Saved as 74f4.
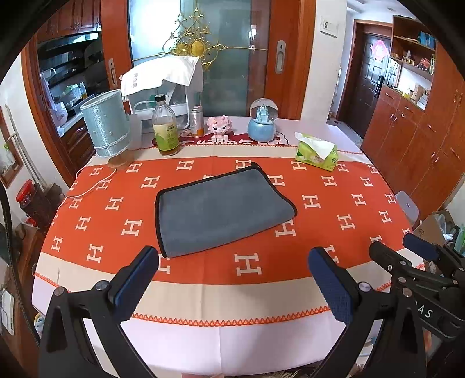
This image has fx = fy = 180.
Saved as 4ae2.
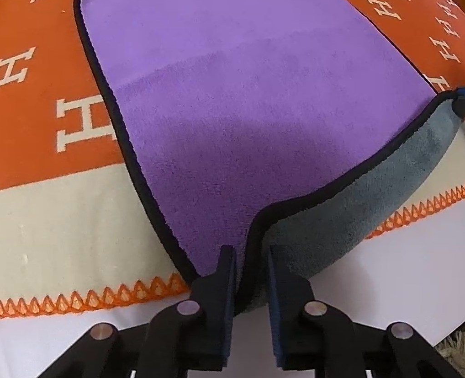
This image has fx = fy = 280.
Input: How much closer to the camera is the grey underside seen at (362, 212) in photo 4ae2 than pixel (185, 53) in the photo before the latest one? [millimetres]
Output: 409 mm
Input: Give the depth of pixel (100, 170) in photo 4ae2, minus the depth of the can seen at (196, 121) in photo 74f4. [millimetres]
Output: -433 mm
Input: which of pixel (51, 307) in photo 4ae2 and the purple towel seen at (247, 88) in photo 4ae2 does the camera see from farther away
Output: the purple towel seen at (247, 88) in photo 4ae2
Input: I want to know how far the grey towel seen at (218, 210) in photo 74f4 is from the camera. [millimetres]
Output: about 390 mm
